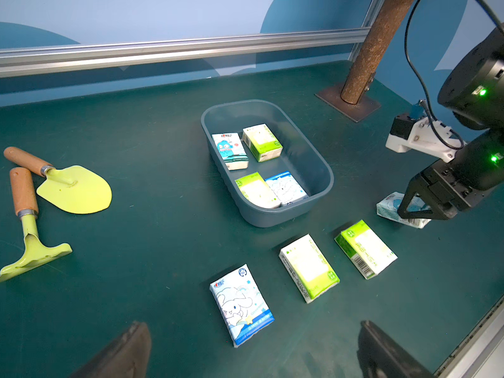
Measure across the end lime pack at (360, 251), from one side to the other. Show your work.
Actual size: about 5.4 cm
Opposite edges: (350, 260), (378, 237)
Size in the image = sqrt((378 - 350)^2 + (260 - 237)^2) = 36 px
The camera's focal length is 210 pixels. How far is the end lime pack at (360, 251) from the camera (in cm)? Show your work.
Distance from the camera = focal length * actual size / size in the image = 210 * 5.4 / 36 = 31.5 cm
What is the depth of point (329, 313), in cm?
27.8
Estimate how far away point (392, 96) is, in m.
0.619
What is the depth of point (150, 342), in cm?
9.5
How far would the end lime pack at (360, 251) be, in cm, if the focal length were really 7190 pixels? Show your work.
Distance from the camera = focal length * actual size / size in the image = 7190 * 5.4 / 36 = 1078.5 cm
